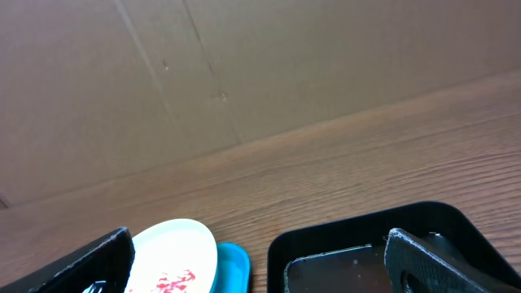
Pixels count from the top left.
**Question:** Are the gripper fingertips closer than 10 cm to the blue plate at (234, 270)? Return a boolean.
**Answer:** false

